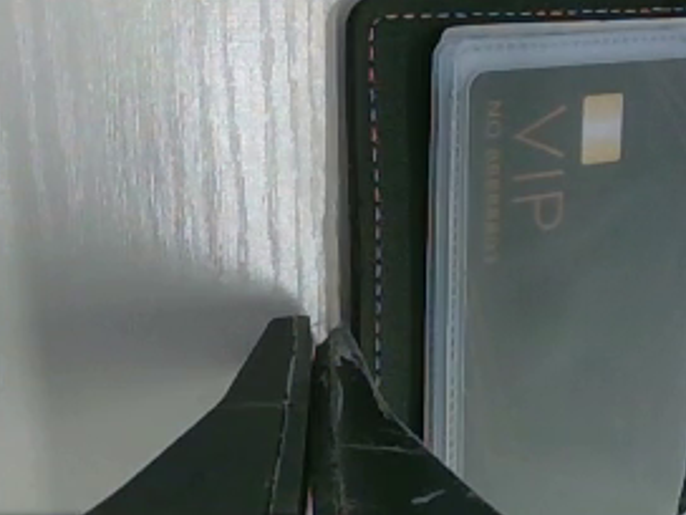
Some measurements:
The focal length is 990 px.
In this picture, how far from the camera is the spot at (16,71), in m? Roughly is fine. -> 0.12 metres
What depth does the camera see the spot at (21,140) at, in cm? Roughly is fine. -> 13 centimetres
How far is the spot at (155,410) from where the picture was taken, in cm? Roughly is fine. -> 14 centimetres
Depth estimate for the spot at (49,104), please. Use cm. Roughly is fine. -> 13 centimetres
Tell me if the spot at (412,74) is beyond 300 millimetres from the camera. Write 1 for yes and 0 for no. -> 0
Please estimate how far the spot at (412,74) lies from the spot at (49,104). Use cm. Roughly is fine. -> 5 centimetres
